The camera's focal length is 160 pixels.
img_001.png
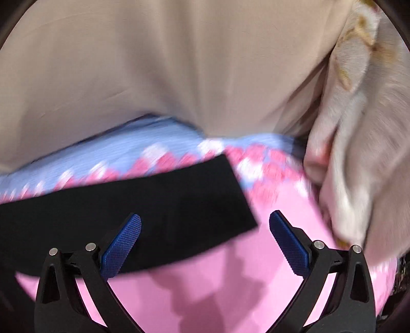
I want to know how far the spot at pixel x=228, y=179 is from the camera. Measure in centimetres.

22.7

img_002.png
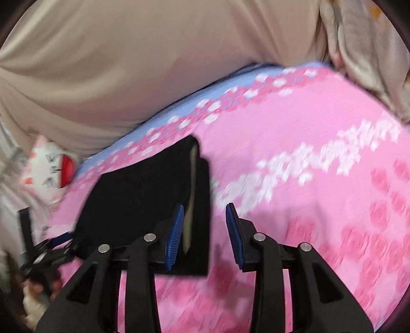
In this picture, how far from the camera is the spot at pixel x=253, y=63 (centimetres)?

40.9

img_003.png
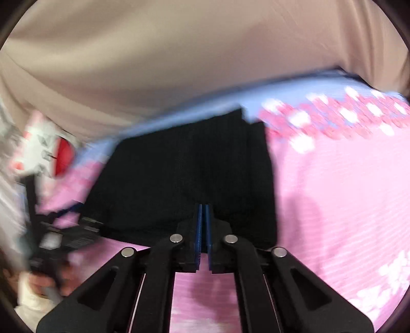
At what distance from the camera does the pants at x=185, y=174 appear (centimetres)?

17.8

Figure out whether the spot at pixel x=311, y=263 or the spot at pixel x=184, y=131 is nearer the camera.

spot at pixel x=311, y=263

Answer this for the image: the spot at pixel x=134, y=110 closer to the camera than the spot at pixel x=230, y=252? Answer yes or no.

No.

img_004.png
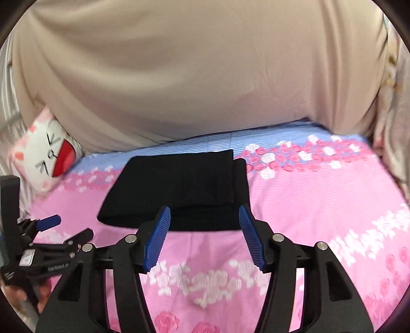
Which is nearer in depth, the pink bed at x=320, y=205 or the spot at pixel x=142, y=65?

pink bed at x=320, y=205

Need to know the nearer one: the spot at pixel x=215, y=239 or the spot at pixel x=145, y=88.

spot at pixel x=215, y=239

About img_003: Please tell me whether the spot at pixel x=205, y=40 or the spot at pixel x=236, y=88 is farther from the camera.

spot at pixel x=236, y=88

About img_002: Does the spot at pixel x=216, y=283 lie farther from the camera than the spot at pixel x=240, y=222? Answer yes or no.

Yes.

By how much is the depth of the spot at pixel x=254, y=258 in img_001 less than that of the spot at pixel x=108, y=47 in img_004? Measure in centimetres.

9.5

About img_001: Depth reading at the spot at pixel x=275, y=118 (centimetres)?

22.7

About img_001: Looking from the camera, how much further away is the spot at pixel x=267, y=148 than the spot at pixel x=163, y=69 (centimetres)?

9.9

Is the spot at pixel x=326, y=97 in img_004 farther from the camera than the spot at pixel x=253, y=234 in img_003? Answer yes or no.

Yes.

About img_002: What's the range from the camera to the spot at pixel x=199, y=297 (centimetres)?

13.4

